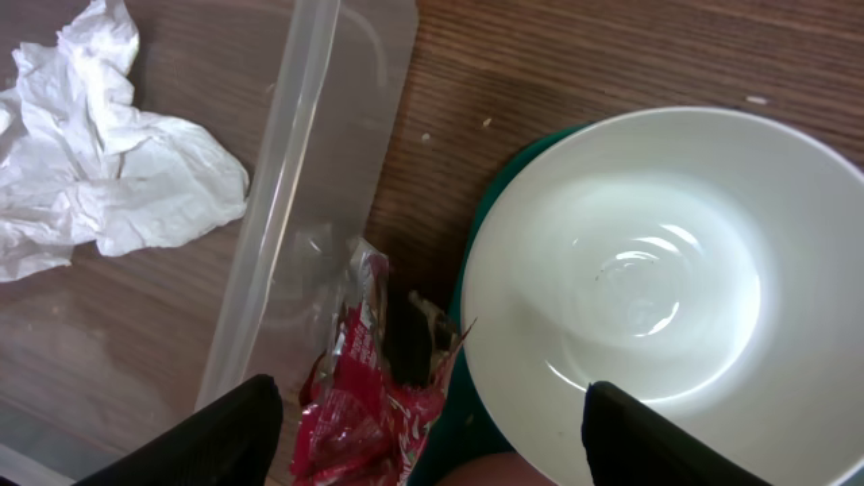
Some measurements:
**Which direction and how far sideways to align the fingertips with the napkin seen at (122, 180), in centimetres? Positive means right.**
-14.5

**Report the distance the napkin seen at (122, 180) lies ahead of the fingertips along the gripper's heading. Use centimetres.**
12.3

